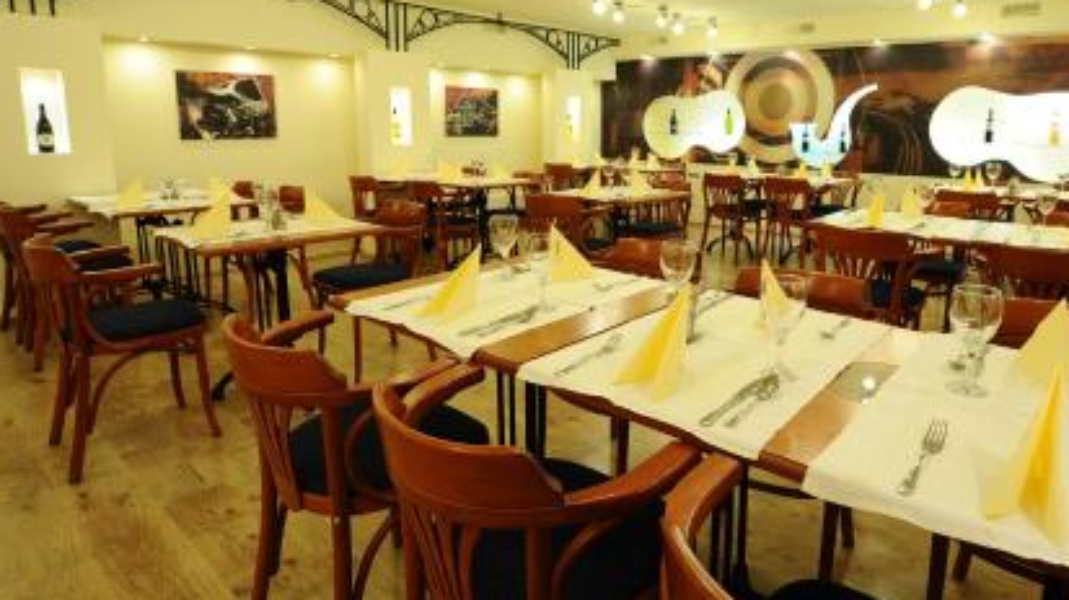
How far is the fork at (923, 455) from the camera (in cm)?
114.0
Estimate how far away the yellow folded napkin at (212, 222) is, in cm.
332.0
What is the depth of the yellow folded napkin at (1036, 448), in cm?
98.0
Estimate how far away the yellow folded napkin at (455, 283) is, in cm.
195.1
